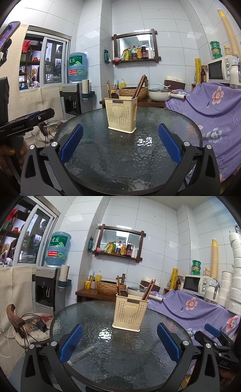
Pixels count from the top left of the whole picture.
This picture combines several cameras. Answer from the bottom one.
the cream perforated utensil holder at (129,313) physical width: 130 millimeters
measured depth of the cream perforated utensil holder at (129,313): 395 millimeters
